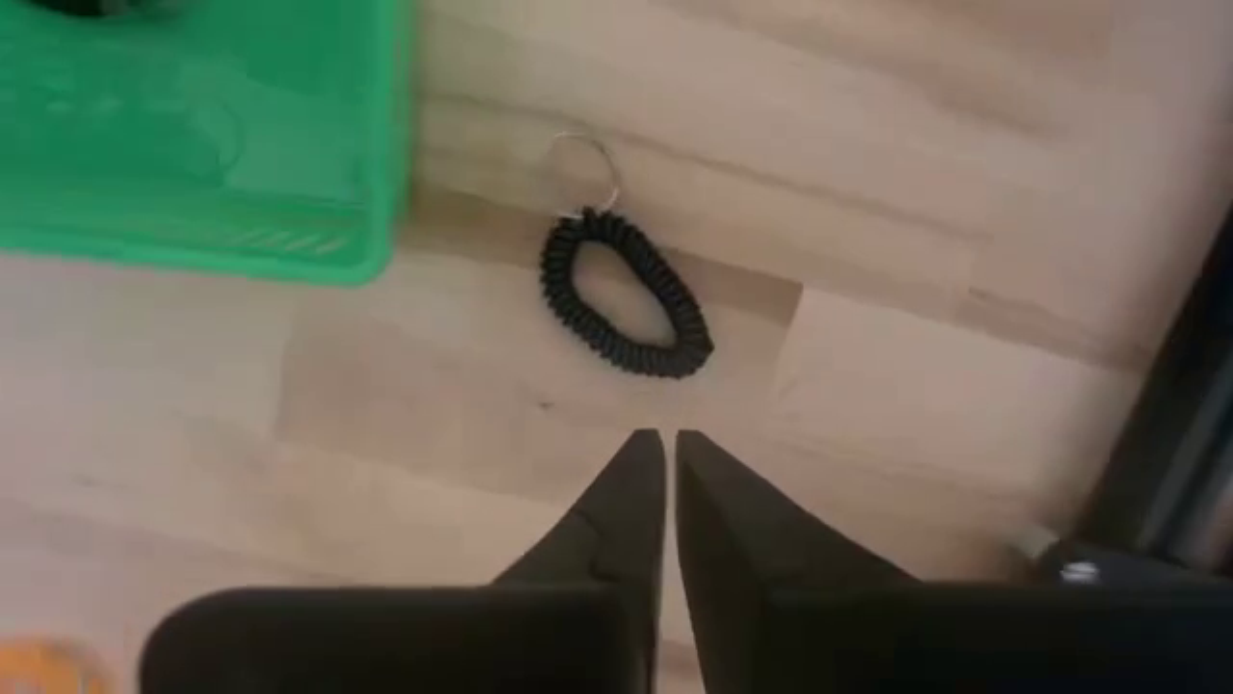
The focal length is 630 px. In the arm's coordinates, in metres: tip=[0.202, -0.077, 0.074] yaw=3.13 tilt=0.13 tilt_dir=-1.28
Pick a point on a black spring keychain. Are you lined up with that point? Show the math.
Black spring keychain: at (625, 292)
Spot straight below the gripper: (657, 345)
Error right in the picture ≈ -0.009 m
Error up in the picture ≈ 0.015 m
Picture right, in the arm's axes = (cos(yaw), sin(yaw)) = (cos(3.13), sin(3.13)) = (-1.000, 0.012)
Picture up, in the arm's axes = (-sin(yaw), cos(yaw)) = (-0.012, -1.000)
Move = error right × picture right + error up × picture up = -0.009 × (-1.000, 0.012) + 0.015 × (-0.012, -1.000) = (0.009, -0.015) m
New position = tip + move = (0.202, -0.077) + (0.009, -0.015) = (0.211, -0.092) m
Distance to move = √(0.009² + (-0.015)²) = 0.017 m
Lined up (within 0.02 m)? 0.017 < 0.02, so yes
